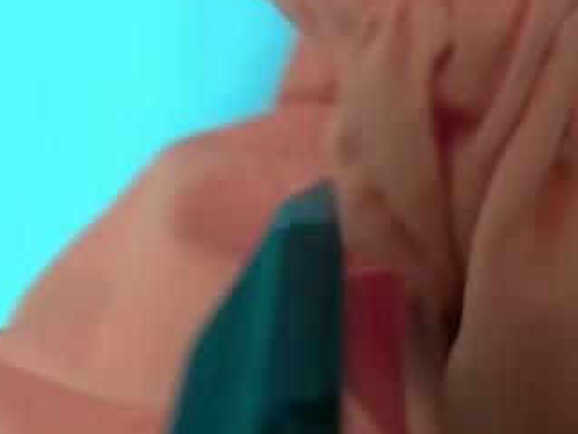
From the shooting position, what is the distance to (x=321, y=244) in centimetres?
7.2

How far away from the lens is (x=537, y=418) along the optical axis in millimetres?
64

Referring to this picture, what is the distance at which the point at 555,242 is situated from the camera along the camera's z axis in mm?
62

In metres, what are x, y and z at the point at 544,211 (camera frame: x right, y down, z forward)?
(0.023, 0.000, 0.061)

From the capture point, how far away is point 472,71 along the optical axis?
0.203ft

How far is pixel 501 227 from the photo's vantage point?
0.062 metres

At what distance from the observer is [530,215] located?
61 millimetres

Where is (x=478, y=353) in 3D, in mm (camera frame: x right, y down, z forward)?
(18, 13, 66)

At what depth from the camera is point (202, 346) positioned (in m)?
0.072

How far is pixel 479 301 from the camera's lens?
2.54 inches

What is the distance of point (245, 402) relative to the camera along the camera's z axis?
0.066 meters

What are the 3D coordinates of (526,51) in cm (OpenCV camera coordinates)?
(2.1, -1.4, 6.0)
